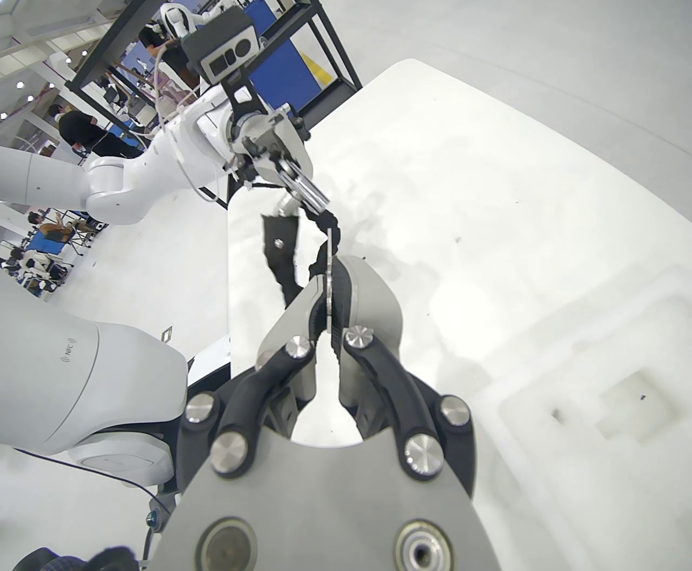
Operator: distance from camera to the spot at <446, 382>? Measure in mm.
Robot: The camera is 256mm from the spot at <446, 382>.
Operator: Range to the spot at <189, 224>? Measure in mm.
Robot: About 2645mm.
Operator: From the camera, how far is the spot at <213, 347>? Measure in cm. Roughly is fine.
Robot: I'd say 90cm.
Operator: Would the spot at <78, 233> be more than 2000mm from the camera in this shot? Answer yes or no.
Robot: Yes.
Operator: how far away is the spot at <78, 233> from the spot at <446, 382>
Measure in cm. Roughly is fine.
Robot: Estimated: 712cm.
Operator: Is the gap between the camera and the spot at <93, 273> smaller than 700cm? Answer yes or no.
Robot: Yes.
